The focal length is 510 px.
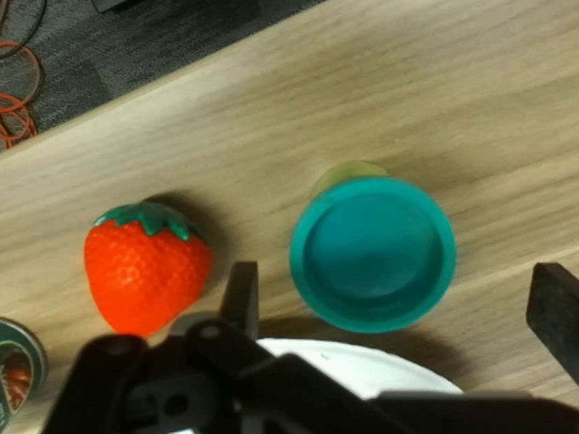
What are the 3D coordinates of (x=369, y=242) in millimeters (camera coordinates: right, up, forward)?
(25, -8, 160)

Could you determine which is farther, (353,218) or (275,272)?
(275,272)

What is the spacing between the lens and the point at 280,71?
192 millimetres

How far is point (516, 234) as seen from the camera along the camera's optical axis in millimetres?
209

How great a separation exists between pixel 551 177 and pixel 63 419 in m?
0.19

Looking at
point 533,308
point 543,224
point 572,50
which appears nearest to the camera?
point 533,308

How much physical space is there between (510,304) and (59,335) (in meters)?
0.20

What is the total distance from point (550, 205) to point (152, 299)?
16.0cm

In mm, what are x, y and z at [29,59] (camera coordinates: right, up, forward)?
(-629, 383, 1241)

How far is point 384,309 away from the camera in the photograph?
0.17 metres

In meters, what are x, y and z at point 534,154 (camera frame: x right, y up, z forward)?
(0.097, 0.024, 0.198)

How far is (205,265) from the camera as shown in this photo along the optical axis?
190 millimetres

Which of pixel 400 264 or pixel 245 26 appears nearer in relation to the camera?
pixel 400 264

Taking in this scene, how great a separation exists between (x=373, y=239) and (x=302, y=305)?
0.07 metres

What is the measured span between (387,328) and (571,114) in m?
0.11

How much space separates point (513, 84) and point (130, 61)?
119.1 cm

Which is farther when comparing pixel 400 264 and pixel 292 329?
pixel 292 329

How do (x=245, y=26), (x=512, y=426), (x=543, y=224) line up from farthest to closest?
(x=245, y=26)
(x=543, y=224)
(x=512, y=426)

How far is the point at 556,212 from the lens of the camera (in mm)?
205

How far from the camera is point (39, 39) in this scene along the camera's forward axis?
1.23 m

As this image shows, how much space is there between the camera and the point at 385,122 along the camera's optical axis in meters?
0.20

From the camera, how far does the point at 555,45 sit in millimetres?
185

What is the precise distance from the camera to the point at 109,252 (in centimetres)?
17.6
